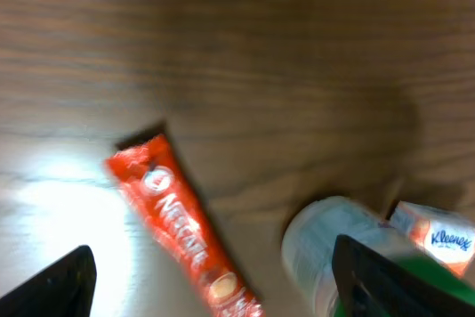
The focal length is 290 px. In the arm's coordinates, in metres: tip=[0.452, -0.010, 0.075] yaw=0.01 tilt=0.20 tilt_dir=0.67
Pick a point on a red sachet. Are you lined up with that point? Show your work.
Red sachet: pixel (182, 226)
Where the gripper would land: (186, 179)
Gap right in the image ≈ -0.003 m
Gap up in the image ≈ -0.027 m
Image right, in the arm's axes = (cos(yaw), sin(yaw)) = (cos(0.01), sin(0.01)) = (1.000, 0.010)
Image up, in the arm's axes = (-sin(yaw), cos(yaw)) = (-0.010, 1.000)
Move = gap right · image right + gap up · image up = -0.003 · (1.000, 0.010) + (-0.027) · (-0.010, 1.000) = (-0.003, -0.027) m
Target = tip + move = (0.452, -0.010) + (-0.003, -0.027) = (0.449, -0.037) m
Length of the move = √((-0.003)² + (-0.027)²) = 0.027 m
Lined up (within 0.02 m)? 0.027 ≥ 0.02, so no
